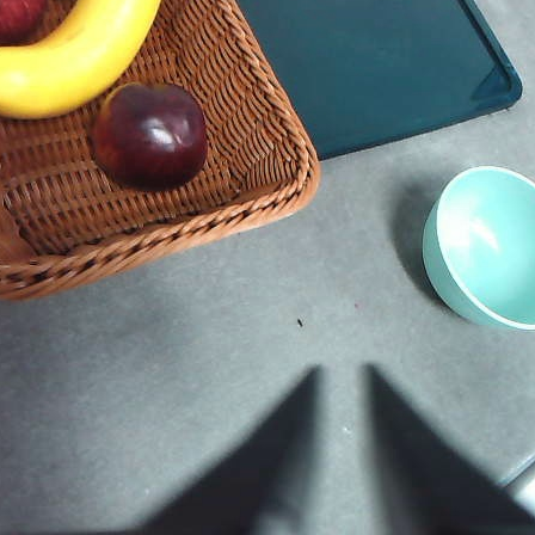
Prompt: From the wrist camera, does the bowl seen at column 500, row 248 show up left or right of the gripper?
Response: right

Prompt: From the wrist camera, does the banana show up left or right of the gripper?
Response: left

Prompt: From the wrist camera, does the basket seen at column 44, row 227 show up left or right of the gripper?
Response: left

Prompt: From the wrist camera, does the apple seen at column 148, row 135 show up left or right of the gripper?
Response: left

Prompt: How far forward is the bowl seen at column 500, row 248, measured from the fingertips along where the gripper points?
Response: 308 millimetres

